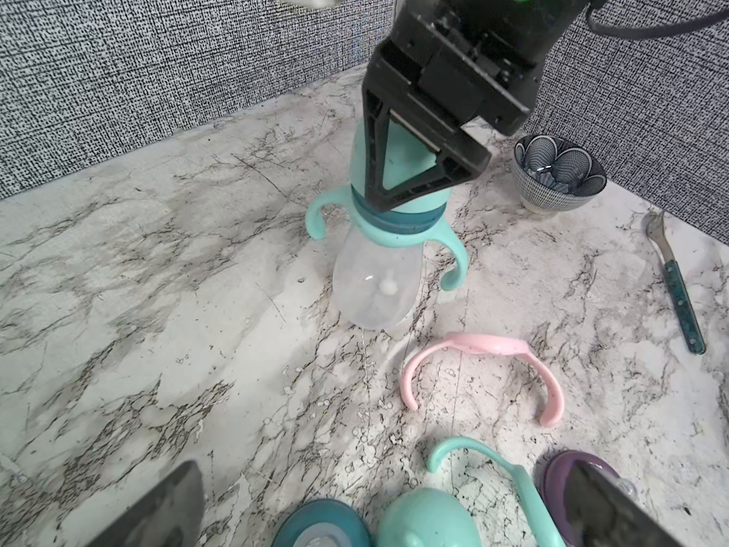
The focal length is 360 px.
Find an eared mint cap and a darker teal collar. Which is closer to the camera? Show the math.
Eared mint cap: at (430, 543), depth ≈ 20.1 cm
Darker teal collar: at (401, 221), depth ≈ 23.4 cm
Compare the depths: 20.1 < 23.4
Closer: eared mint cap
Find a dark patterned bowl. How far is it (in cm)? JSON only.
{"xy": [559, 172], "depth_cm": 47.4}
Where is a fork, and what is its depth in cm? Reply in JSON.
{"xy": [681, 290], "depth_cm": 40.2}
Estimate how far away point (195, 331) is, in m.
0.30
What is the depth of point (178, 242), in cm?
35.6
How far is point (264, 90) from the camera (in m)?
0.55
